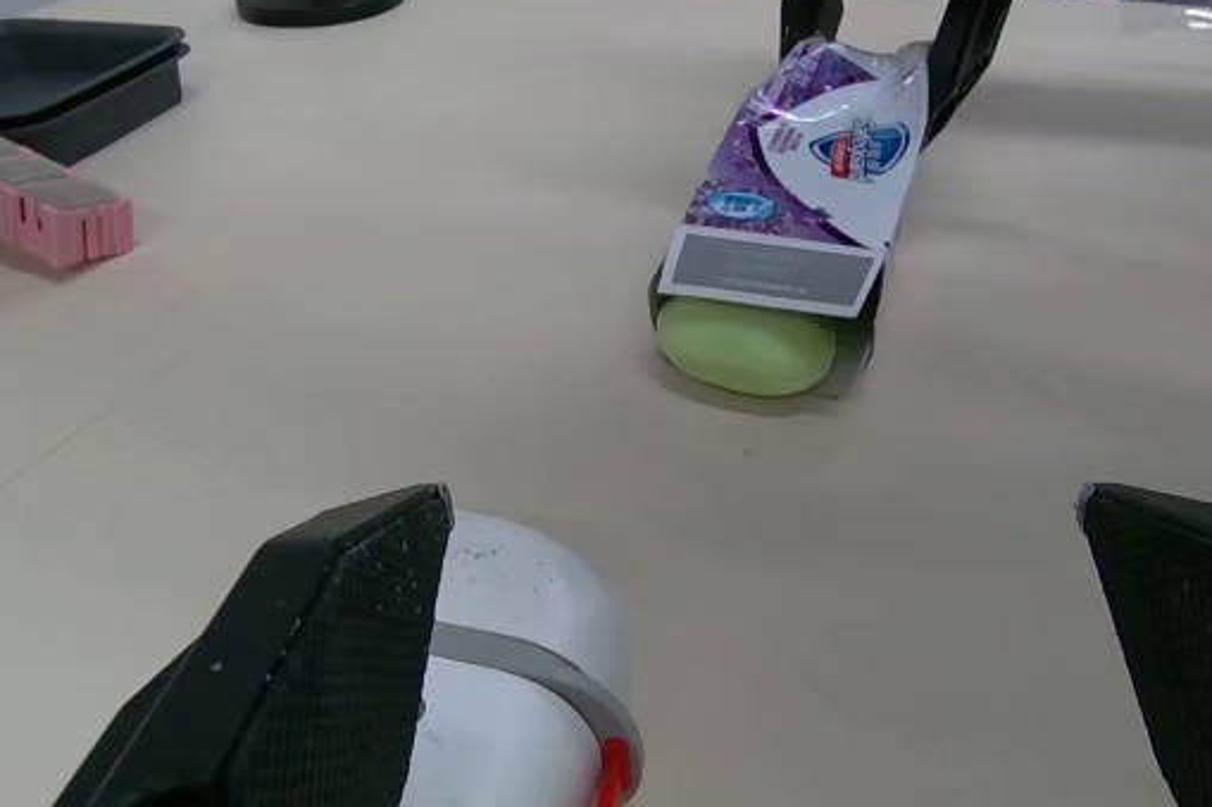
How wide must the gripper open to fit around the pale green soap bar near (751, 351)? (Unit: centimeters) About 2.4 cm
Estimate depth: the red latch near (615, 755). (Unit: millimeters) About 156 mm
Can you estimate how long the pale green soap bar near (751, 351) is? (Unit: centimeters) About 4.9 cm
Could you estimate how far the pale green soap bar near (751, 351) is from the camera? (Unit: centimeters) About 25.6 cm
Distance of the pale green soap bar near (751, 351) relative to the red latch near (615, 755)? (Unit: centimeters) About 13.1 cm
